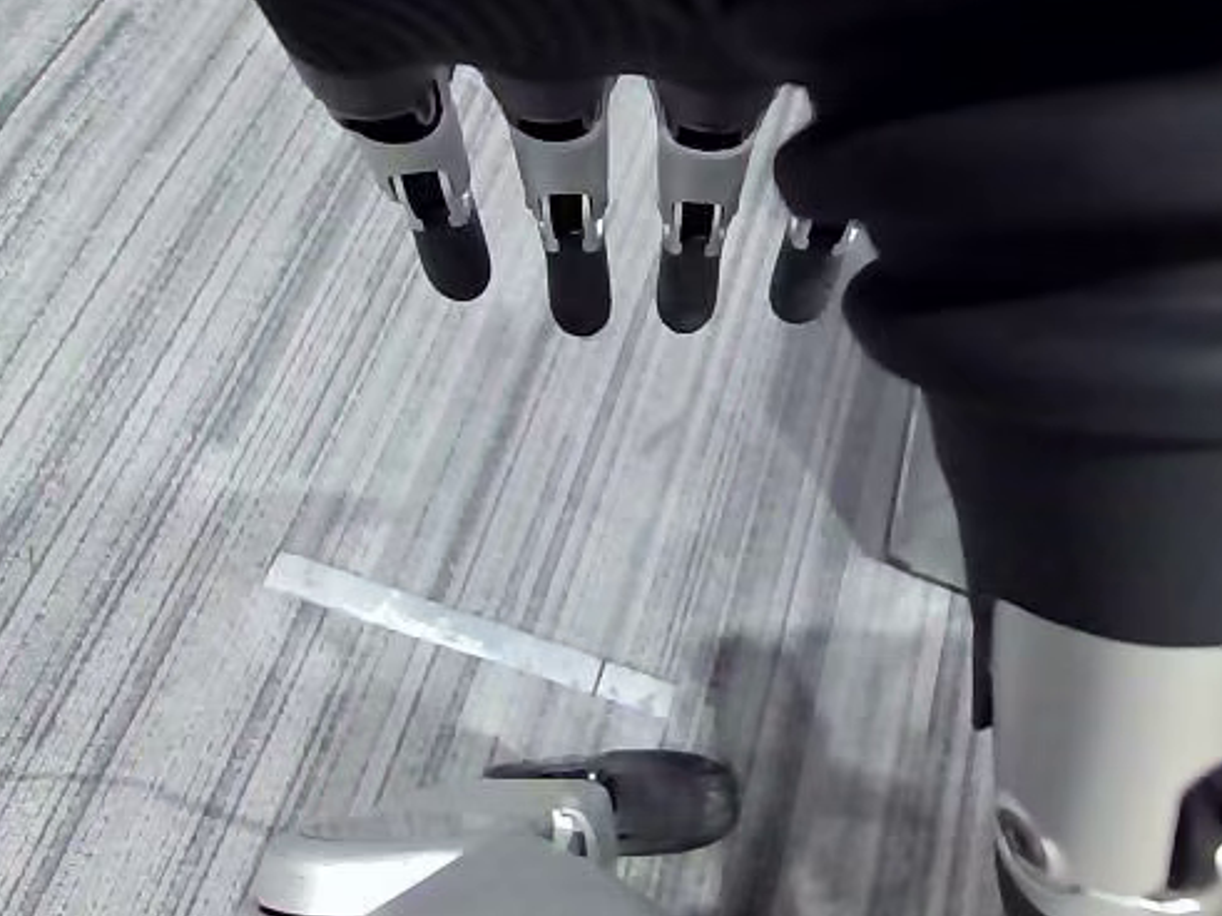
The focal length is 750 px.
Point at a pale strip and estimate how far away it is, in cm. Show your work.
Pixel: (466, 638)
Opposite edges: (270, 569), (669, 702)
Span in the image = sqrt((669 - 270)^2 + (702 - 569)^2) = 421 px
Physical span: about 30.2 cm
Depth = focal length * physical span / span in the image = 750 * 30.2 / 421 = 53.8 cm
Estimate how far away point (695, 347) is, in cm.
66.5
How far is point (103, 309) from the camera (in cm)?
56.8
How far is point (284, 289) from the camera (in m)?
0.602
